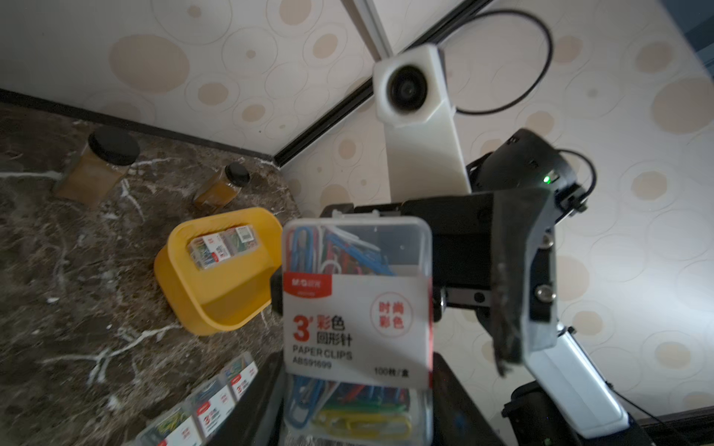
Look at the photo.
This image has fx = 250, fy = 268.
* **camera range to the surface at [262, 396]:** 7.0cm.
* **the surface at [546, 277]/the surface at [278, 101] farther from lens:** The surface at [278, 101].
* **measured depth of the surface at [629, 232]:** 55.8cm.
